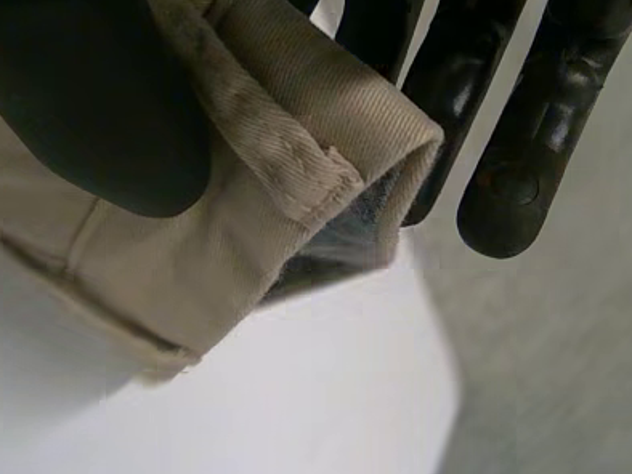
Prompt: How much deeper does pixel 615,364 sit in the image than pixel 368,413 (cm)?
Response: It's 12.5 cm deeper.

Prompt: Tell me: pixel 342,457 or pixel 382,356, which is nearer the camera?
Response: Pixel 342,457 is closest.

